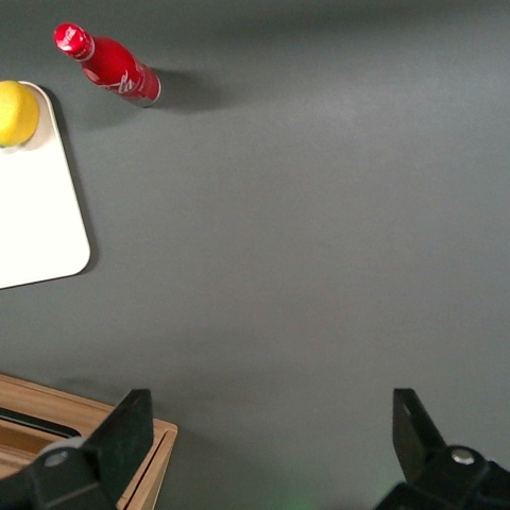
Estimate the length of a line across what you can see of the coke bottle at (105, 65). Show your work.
True size ~ 5.3 cm
Opposite edges: (92, 81), (122, 45)
Size in the image = sqrt((122 - 92)**2 + (81 - 45)**2) = 47 px
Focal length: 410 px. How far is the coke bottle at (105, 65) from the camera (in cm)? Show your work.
Distance = focal length * true size / size in the image = 410 * 5.3 / 47 = 46.2 cm
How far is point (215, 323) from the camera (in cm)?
59.4
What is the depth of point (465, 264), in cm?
59.0
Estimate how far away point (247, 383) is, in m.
0.606
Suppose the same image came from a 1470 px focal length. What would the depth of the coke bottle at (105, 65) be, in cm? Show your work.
Distance = focal length * true size / size in the image = 1470 * 5.3 / 47 = 165.8 cm
